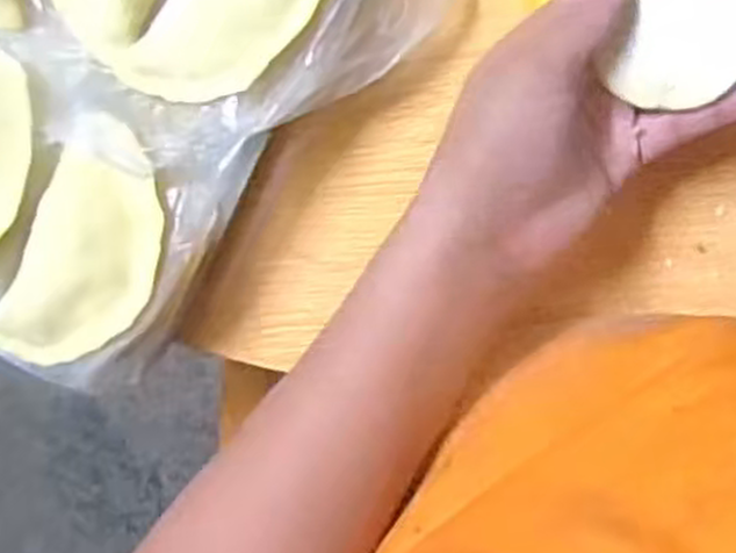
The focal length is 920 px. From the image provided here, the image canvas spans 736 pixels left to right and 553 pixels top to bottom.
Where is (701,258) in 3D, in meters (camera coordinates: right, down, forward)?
(0.149, -0.008, 0.400)

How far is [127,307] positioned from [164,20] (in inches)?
4.72

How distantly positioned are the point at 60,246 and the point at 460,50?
192mm

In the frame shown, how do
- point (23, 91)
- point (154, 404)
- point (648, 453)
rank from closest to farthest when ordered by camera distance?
point (648, 453), point (23, 91), point (154, 404)

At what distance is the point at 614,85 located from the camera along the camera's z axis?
1.138ft

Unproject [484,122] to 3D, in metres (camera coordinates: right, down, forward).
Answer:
(0.042, -0.055, 0.320)

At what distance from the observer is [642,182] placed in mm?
406

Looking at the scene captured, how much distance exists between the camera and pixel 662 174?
0.404 meters

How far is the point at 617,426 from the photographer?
295 millimetres

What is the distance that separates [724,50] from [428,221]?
0.133 meters

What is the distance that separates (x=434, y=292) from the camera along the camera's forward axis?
33.2 centimetres

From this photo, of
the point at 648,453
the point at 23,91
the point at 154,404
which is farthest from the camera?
the point at 154,404

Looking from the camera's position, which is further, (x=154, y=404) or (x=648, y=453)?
(x=154, y=404)

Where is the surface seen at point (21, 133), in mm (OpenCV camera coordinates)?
(-143, -61, 391)

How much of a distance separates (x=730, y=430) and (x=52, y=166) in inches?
11.06

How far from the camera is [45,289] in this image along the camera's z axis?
40.3cm

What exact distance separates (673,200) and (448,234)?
0.136 m

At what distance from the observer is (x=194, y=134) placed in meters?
0.383

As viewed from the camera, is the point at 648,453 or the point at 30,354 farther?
the point at 30,354

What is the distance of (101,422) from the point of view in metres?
1.263

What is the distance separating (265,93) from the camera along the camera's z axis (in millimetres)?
375

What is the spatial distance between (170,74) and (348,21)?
7.8 cm
